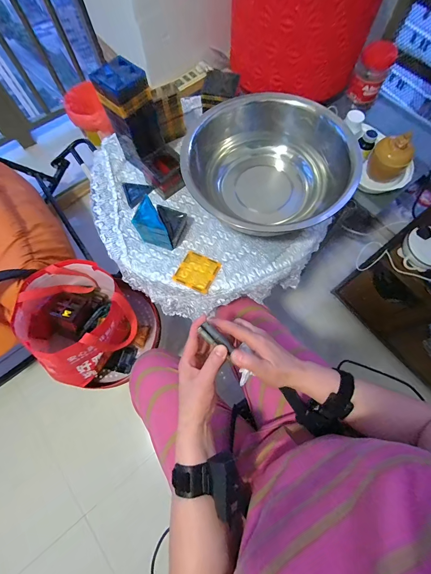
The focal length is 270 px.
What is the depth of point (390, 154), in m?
0.653
